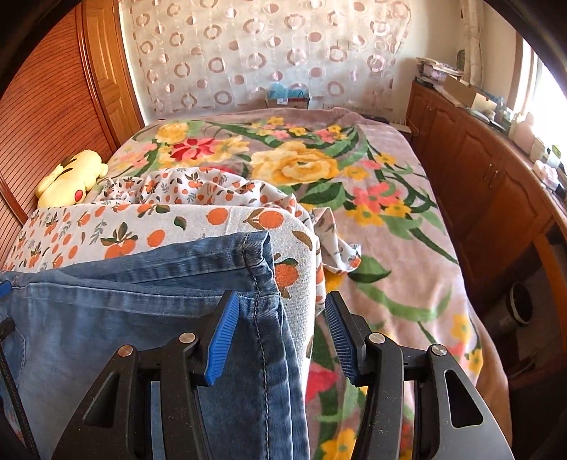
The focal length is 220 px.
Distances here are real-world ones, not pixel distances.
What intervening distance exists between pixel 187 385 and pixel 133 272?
0.128 meters

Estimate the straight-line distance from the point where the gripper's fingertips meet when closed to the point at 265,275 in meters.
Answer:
0.024

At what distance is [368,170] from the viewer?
0.705 m

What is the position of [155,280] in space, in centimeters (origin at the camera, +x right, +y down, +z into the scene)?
(-9.6, 3.0, 14.5)

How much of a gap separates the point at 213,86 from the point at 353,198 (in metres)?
1.627

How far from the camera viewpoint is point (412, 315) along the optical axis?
0.378 metres

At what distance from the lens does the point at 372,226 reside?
54.7cm

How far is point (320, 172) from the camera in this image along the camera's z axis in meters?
0.687

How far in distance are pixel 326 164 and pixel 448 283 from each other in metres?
0.540

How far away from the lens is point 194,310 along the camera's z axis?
12.8 cm

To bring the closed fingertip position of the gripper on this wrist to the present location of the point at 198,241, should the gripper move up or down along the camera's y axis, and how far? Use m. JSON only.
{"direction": "up", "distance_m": 0.036}

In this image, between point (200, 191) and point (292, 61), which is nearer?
point (200, 191)

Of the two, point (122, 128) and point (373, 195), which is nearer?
point (373, 195)

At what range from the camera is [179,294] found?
0.437 feet

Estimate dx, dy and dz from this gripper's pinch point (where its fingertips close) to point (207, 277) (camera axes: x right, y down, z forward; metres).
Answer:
(-0.053, -0.011, 0.017)

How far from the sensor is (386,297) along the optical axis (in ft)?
1.359

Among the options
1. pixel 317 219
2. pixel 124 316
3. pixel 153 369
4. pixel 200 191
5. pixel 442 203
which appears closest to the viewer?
pixel 153 369

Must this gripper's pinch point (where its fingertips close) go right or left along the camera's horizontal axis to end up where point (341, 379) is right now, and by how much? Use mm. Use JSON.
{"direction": "right", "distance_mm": 101}

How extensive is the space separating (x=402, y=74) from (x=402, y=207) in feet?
4.781

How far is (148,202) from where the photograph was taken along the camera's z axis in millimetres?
608

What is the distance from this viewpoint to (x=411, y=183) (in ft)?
2.200

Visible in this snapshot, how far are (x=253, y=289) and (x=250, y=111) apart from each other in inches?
46.25

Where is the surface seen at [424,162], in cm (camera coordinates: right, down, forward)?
(103.6, -57.8, 128.9)

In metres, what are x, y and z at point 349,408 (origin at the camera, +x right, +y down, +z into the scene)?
(0.115, 0.285, 0.283)

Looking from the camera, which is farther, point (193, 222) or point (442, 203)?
point (442, 203)

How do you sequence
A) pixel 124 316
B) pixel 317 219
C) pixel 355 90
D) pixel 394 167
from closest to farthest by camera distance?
pixel 124 316, pixel 317 219, pixel 394 167, pixel 355 90

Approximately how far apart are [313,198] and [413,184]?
389 mm
